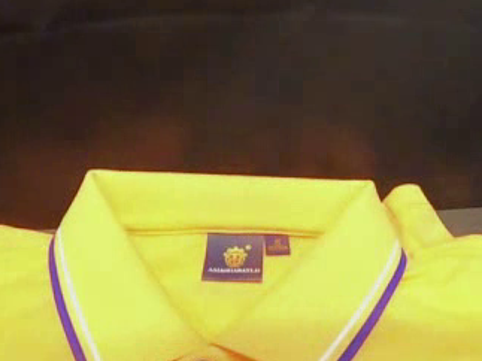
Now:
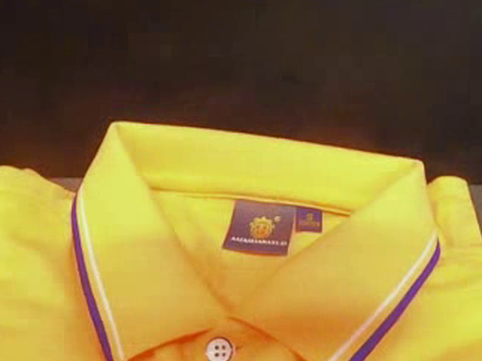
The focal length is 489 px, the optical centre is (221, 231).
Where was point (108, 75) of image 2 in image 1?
[87, 133]
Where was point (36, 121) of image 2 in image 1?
[20, 182]
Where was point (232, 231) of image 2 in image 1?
[207, 263]
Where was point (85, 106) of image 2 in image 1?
[68, 165]
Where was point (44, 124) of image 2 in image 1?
[28, 185]
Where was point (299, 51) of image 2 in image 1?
[268, 100]
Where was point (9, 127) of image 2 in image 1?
out of view
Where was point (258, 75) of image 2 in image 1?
[232, 126]
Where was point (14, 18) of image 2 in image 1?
out of view
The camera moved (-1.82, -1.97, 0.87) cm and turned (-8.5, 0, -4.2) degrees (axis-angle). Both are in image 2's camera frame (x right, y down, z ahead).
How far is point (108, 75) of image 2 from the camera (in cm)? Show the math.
Same point in image 1: (87, 133)
Lens distortion: too large to triangulate
Depth by eye ≈ 57.1 cm
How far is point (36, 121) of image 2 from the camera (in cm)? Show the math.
Same point in image 1: (20, 182)
Lens distortion: too large to triangulate
Depth by eye ≈ 60.7 cm
